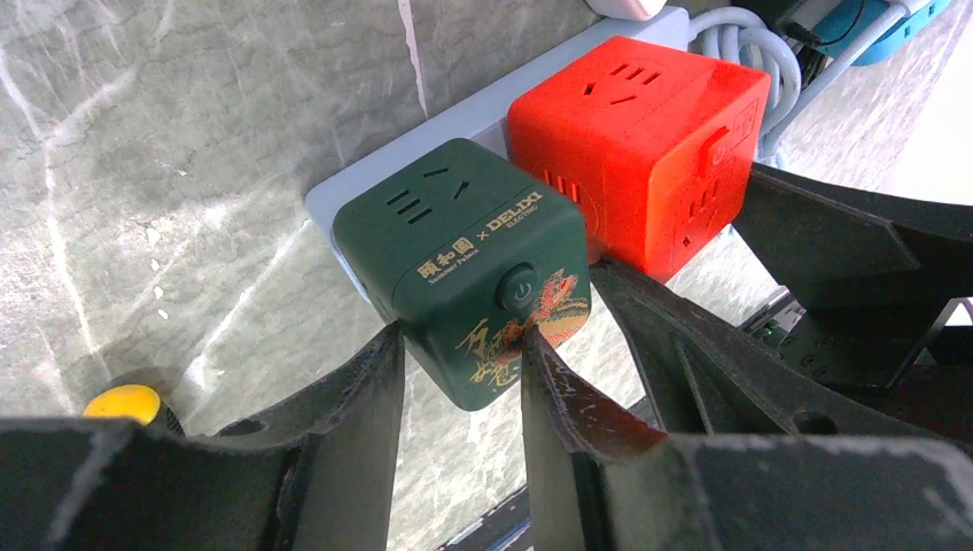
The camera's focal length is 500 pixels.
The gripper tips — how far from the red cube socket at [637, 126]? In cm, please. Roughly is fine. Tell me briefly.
Approximately 8 centimetres.

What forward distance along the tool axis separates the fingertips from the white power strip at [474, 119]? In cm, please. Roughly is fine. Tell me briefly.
Approx. 7 centimetres.

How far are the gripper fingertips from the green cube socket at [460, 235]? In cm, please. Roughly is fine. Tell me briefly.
3 centimetres in a straight line.

